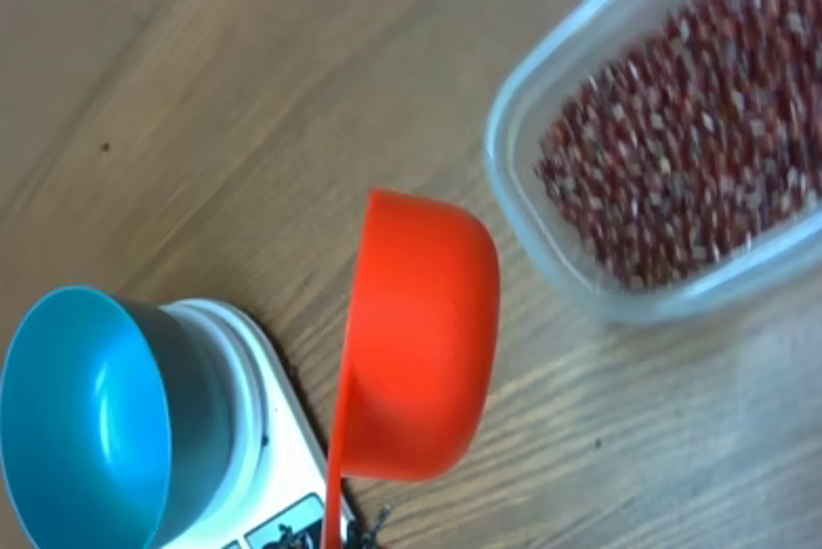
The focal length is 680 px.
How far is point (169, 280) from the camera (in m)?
0.493
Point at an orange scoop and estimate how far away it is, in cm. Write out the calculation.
Location: (421, 337)
Endpoints: (338, 377), (484, 398)
Size in pixels = √((484 - 338)² + (398 - 377)²) = 148 px
Real size ≈ 2.7 cm
Distance = focal length · real size / size in pixels = 680 · 2.7 / 148 = 12.4 cm
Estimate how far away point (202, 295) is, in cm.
47.4
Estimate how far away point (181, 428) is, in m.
0.345
